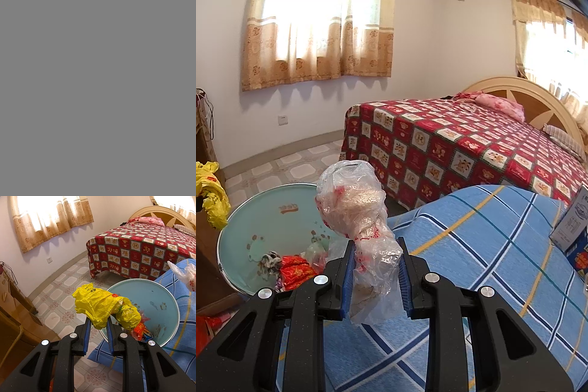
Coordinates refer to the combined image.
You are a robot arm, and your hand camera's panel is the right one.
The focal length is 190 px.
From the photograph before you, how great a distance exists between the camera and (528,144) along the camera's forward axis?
0.848 metres

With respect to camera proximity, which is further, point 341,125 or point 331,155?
point 341,125

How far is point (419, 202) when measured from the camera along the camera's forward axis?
2.805 feet

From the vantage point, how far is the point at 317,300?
0.061 meters

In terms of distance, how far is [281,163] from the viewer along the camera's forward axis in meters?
1.416

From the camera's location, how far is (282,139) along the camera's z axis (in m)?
1.432

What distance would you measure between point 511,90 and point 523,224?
2358 millimetres

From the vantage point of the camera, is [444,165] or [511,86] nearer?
[444,165]

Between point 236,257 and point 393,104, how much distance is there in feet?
3.176

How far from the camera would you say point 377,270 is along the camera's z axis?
0.311 ft

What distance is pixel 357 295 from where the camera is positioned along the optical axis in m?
0.097

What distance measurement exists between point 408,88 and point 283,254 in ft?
8.141

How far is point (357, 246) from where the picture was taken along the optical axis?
0.352 ft

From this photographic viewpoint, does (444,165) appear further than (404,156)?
No

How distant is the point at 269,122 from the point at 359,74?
38.81 inches

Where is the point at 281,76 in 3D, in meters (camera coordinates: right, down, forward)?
(-0.842, -0.964, 1.061)

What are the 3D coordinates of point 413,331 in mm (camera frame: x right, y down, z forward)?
(23, 122, 136)
